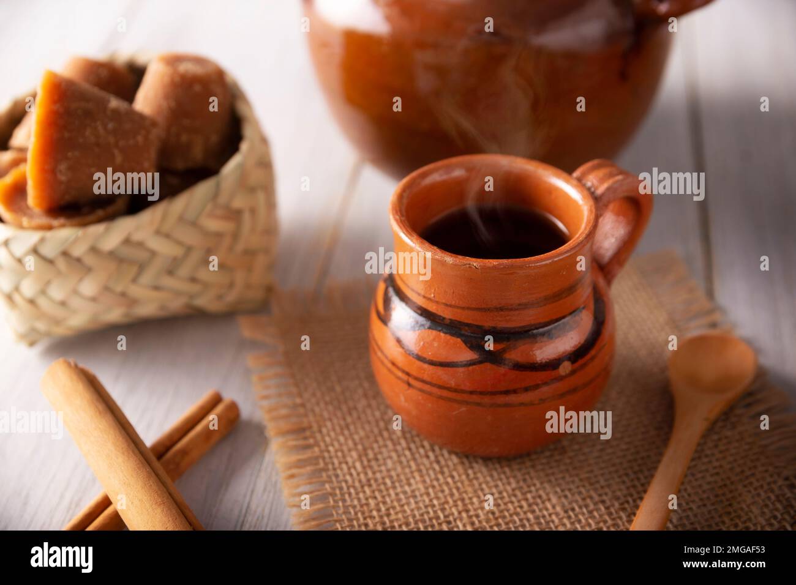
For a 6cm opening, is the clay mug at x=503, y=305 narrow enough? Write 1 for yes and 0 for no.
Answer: 0
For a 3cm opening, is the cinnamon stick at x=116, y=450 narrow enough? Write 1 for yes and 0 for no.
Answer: 1
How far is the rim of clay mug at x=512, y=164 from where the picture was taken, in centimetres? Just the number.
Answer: 43
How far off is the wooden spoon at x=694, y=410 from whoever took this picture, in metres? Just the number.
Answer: 0.45
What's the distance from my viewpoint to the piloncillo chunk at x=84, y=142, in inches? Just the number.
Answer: 18
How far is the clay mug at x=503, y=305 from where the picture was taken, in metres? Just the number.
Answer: 0.40
